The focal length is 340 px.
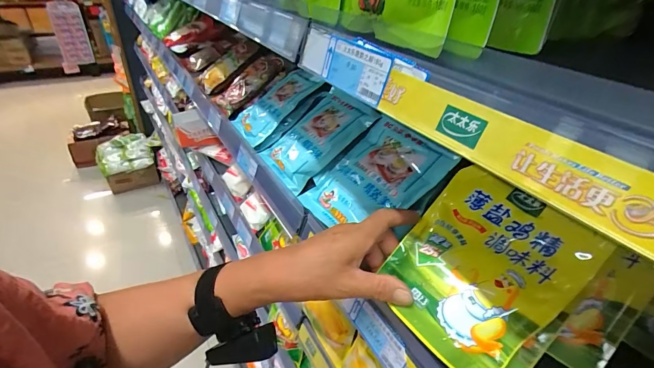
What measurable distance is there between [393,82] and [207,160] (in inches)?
34.55

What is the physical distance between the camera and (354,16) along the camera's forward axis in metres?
0.285

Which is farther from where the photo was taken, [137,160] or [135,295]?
[137,160]

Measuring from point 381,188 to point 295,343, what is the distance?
454 mm

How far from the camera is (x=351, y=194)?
18.41 inches

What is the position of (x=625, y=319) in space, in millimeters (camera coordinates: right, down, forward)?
(257, 116, 296)

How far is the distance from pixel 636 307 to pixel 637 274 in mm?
28

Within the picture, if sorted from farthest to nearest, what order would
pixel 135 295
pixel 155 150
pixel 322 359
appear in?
pixel 155 150, pixel 322 359, pixel 135 295

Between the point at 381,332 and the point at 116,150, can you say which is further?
the point at 116,150

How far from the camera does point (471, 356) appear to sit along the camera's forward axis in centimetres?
28.9

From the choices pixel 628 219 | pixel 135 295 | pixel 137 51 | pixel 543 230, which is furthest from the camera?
pixel 137 51

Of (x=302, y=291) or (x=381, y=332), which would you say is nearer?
(x=302, y=291)

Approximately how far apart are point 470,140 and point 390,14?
113mm

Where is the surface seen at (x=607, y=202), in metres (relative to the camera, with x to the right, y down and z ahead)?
(0.122, 0.008, 0.150)

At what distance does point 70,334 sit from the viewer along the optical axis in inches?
10.78

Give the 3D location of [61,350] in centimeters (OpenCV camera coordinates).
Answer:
(-21.0, 13.1, 27.2)

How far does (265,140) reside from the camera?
24.71 inches

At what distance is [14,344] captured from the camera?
20.9 cm

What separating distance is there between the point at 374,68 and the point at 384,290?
0.192 meters

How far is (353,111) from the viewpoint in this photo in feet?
1.804

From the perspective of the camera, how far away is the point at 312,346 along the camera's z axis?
578 millimetres

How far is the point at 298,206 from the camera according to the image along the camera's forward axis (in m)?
0.513

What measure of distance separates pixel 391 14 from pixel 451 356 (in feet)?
0.913
